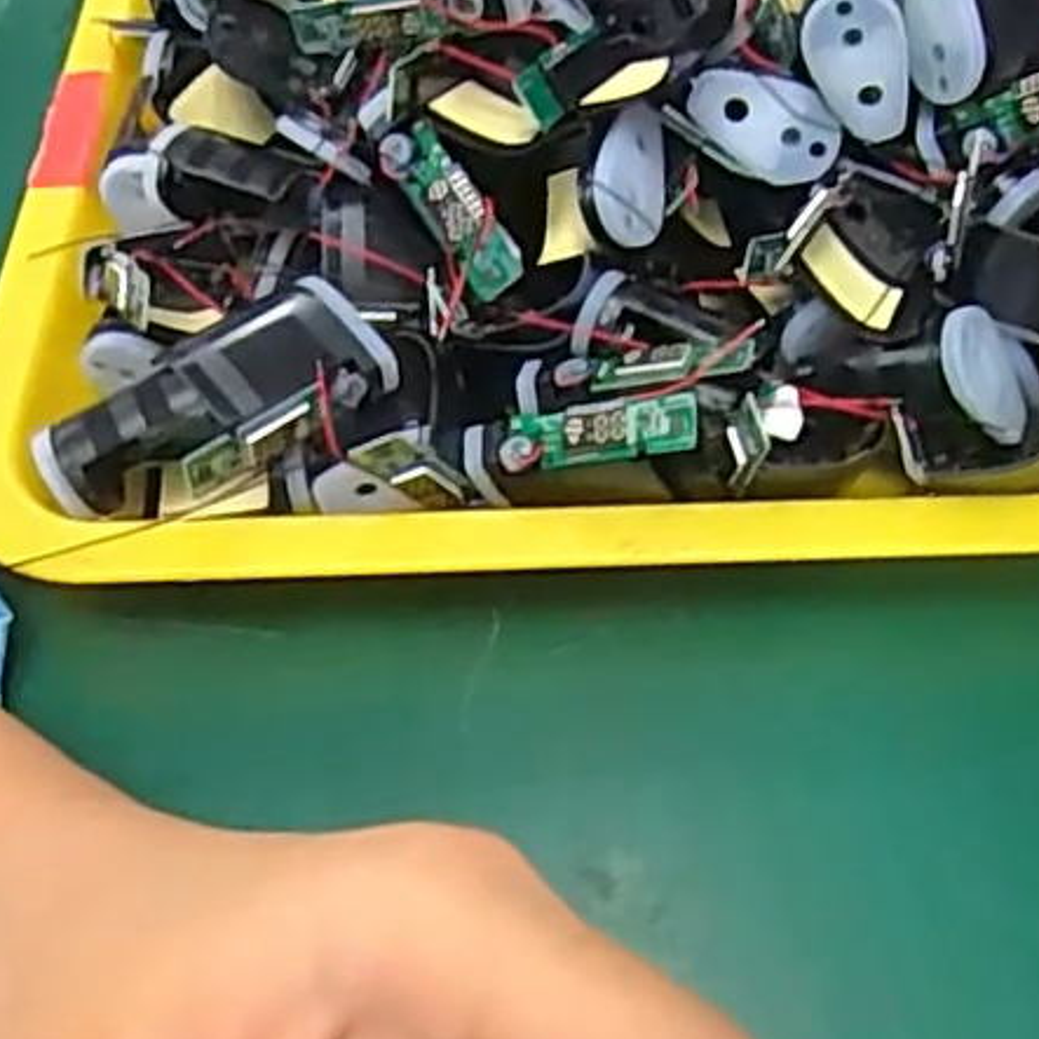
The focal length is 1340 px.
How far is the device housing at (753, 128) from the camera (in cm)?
31.0
